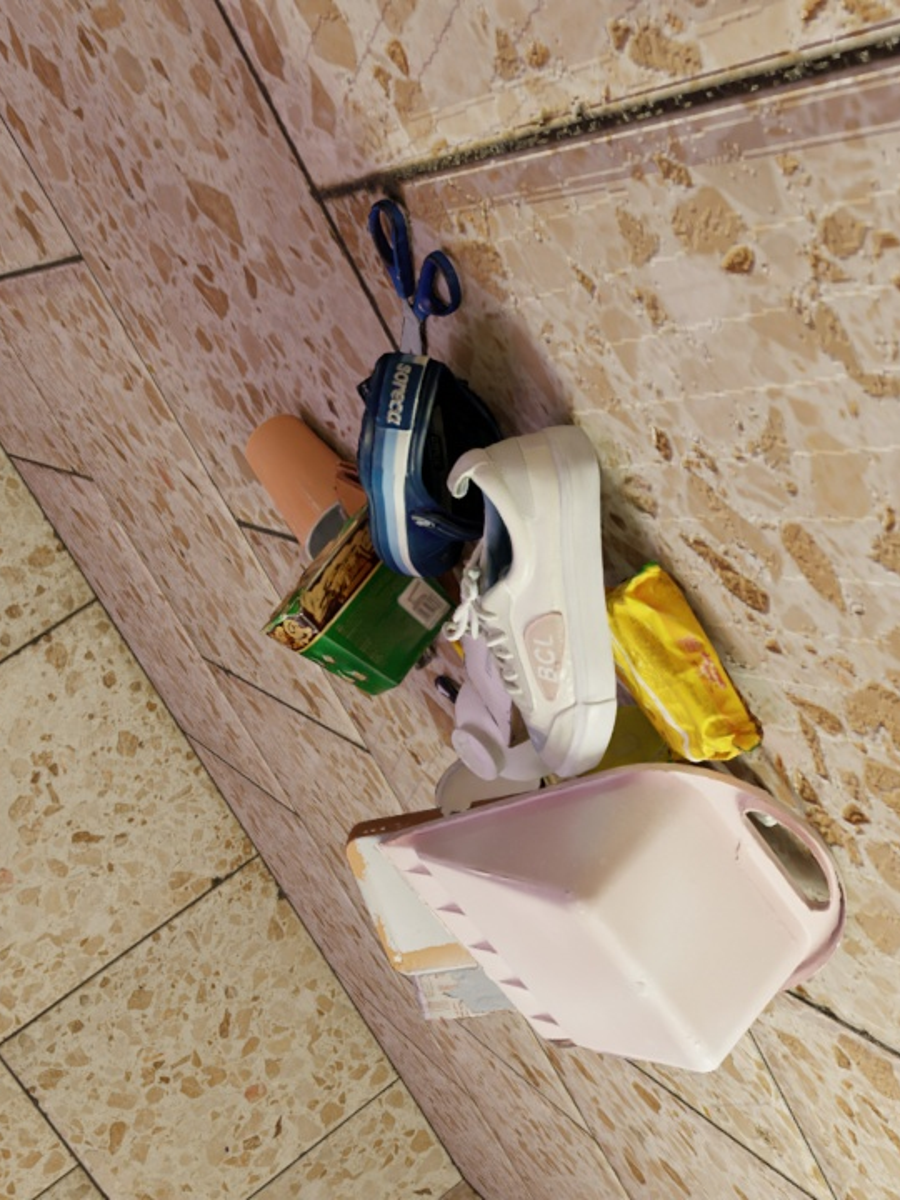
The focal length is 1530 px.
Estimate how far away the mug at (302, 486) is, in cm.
128.9
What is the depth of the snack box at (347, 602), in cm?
114.5
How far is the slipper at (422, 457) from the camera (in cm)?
99.3
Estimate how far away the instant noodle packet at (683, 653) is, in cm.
93.5
